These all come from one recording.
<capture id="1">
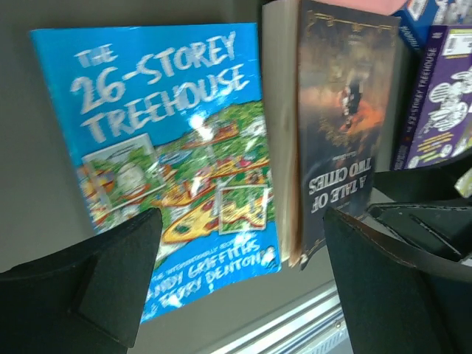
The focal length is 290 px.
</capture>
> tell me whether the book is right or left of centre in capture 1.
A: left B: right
A
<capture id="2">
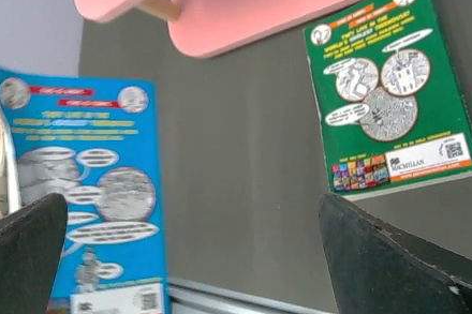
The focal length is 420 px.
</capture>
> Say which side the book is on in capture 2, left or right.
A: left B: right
B
